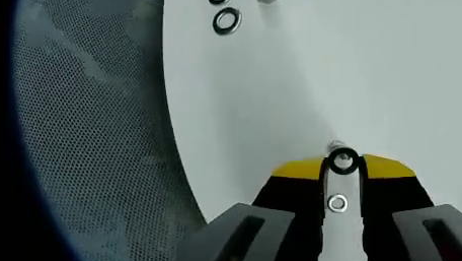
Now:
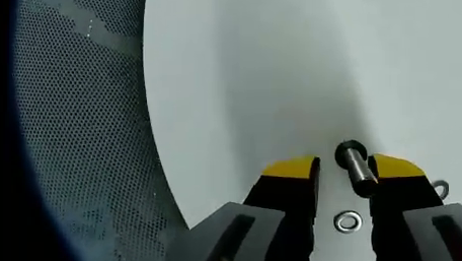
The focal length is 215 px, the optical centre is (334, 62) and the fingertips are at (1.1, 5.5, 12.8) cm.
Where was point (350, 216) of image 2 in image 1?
[339, 198]
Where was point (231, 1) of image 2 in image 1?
[236, 53]
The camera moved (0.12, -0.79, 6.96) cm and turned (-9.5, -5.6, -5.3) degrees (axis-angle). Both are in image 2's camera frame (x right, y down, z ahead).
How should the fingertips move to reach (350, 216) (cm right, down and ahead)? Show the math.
In image 1: (339, 198)
Lens distortion: too large to triangulate
Depth ≈ 12.2 cm
Right of the camera ≈ 1.1 cm
Down from the camera ≈ 10.7 cm
From the fingertips = (right, down, depth) − fingertips = (1.1, 10.7, 12.2) − (1.1, 5.5, 12.8) = (0.0, 5.2, -0.6) cm
Between the fingers? no
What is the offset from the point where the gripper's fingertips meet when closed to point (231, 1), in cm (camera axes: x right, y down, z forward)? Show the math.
In image 1: (236, 53)
Lens distortion: too large to triangulate
Depth ≈ 14.8 cm
Right of the camera ≈ -8.0 cm
Down from the camera ≈ -4.7 cm
From the fingertips = (right, down, depth) − fingertips = (-8.0, -4.7, 14.8) − (1.1, 5.5, 12.8) = (-9.1, -10.2, 2.0) cm
Between the fingers? no
